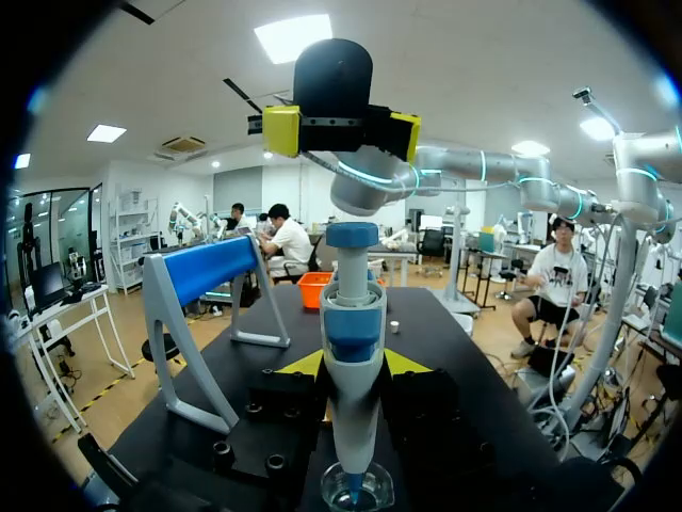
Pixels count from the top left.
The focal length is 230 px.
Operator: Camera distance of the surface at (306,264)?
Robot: About 254 centimetres
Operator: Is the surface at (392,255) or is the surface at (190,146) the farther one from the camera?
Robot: The surface at (190,146)
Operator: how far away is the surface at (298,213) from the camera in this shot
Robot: About 555 centimetres
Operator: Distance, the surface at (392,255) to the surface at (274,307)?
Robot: About 165 centimetres
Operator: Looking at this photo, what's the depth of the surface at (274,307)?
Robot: About 50 centimetres
